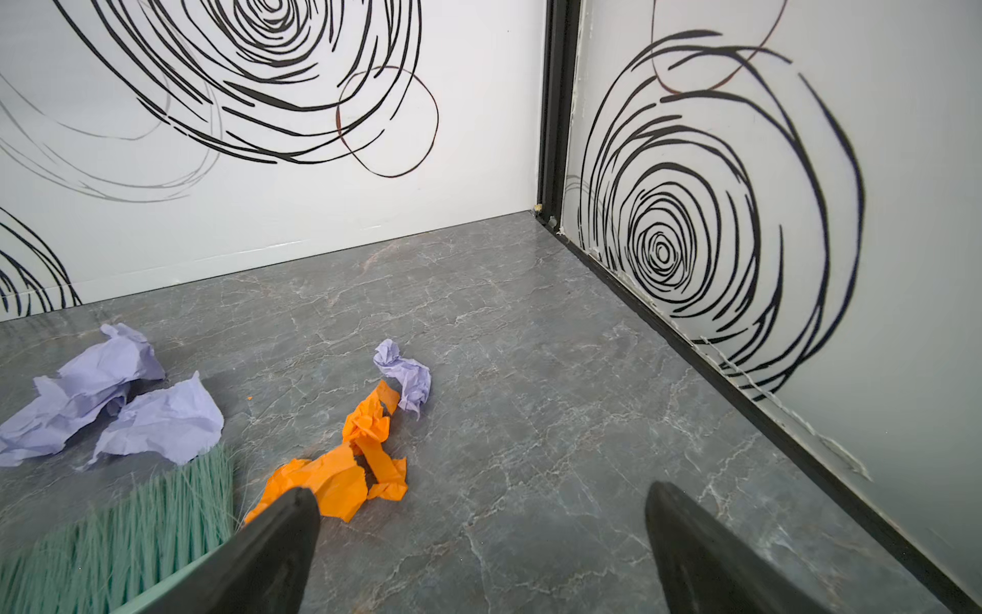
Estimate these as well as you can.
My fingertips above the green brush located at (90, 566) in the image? yes
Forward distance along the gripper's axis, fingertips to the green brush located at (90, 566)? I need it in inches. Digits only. 1.8
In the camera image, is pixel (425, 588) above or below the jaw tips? below
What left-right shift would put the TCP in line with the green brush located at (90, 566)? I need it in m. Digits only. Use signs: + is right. -0.209
